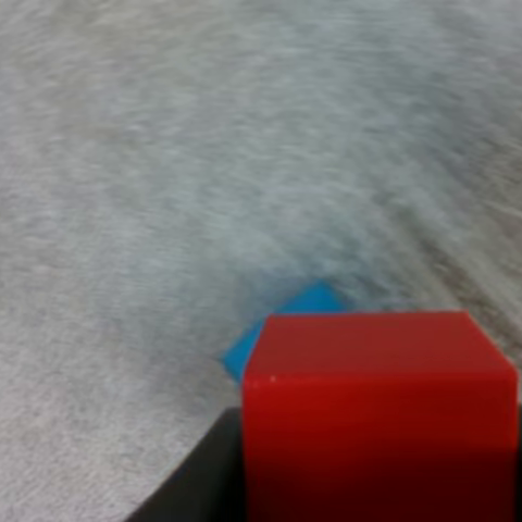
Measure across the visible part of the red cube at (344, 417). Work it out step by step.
Physical size: about 3.8 cm
Opposite edges: (244, 417), (517, 417)
Size in pixels = 517 - 244 = 273 px
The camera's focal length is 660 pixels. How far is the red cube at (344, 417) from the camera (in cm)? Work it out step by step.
Distance = focal length * physical size / size in pixels = 660 * 3.8 / 273 = 9.2 cm
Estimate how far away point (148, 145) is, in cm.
23.3
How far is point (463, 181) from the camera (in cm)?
23.5
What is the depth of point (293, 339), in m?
0.108
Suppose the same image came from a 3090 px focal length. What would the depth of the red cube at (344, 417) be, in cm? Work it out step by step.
Distance = focal length * physical size / size in pixels = 3090 * 3.8 / 273 = 43.0 cm
